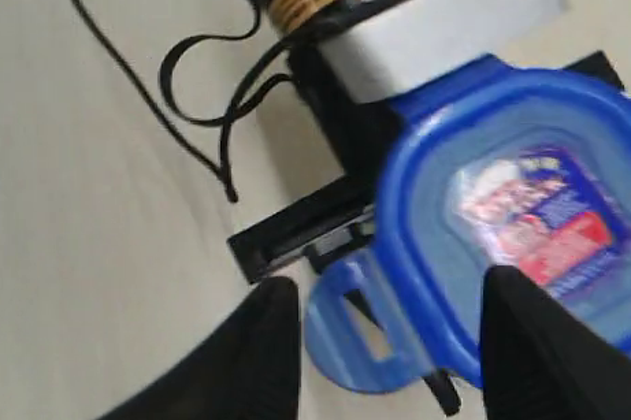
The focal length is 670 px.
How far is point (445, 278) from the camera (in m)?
0.185
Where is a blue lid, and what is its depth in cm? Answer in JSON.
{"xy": [537, 170], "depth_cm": 20.0}
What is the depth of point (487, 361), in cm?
11.4
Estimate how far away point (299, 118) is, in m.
0.409
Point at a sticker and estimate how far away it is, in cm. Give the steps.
Location: (537, 214)
Endpoints: (487, 165), (599, 277)
Size in the image = sqrt((599 - 487)^2 + (277 - 165)^2) = 158 px
True size ≈ 4.4 cm
Depth = focal length * true size / size in the image = 670 * 4.4 / 158 = 18.7 cm
